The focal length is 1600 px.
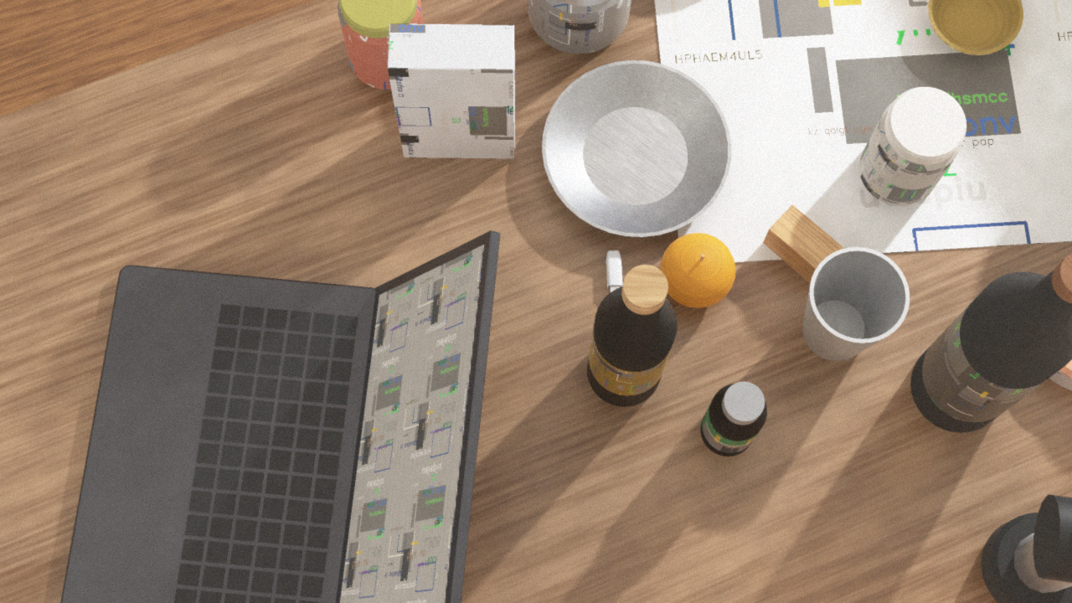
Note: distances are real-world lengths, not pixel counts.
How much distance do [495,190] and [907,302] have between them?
13.83 inches

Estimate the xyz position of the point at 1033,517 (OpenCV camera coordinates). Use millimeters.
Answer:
(380, 166, 1221)

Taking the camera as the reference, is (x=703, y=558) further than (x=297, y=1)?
No

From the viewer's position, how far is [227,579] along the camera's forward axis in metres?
1.224

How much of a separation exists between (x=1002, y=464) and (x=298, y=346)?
22.40 inches

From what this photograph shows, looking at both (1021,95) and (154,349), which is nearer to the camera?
(154,349)

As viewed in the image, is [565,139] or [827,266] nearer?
[827,266]

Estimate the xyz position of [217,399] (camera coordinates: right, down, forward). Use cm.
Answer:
(-25.2, 7.8, 126.3)

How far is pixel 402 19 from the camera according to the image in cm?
125.2

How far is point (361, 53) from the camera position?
50.80 inches

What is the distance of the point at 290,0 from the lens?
7.400 ft

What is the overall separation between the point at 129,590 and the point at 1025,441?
71.2cm

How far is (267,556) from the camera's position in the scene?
1.228 meters

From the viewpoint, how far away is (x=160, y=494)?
124.2 cm

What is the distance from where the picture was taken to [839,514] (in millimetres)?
1255

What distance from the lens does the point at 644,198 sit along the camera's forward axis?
1.323 m

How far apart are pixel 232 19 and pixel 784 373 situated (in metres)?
1.233
